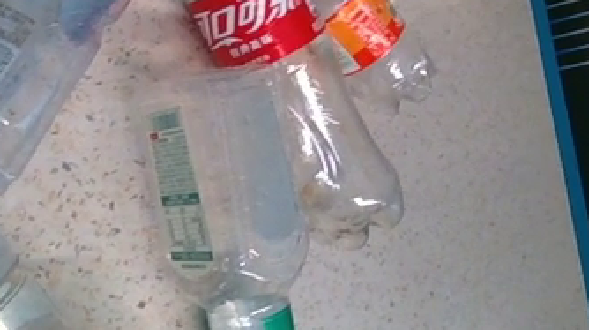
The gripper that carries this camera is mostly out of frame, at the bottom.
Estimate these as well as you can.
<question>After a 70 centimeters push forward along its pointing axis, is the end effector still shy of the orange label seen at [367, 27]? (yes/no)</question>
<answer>No</answer>
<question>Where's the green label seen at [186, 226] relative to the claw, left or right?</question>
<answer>Left, no doubt.</answer>
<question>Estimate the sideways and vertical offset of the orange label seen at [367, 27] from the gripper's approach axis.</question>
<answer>Move the gripper 5.9 centimeters right and 9.3 centimeters down.</answer>
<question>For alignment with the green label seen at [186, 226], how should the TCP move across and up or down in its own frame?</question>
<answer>Aligning the claw with the green label seen at [186, 226] in the tool frame takes 3.8 centimeters left and 13.1 centimeters down.</answer>
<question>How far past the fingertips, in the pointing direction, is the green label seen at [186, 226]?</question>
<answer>The green label seen at [186, 226]: 17.7 centimeters.</answer>
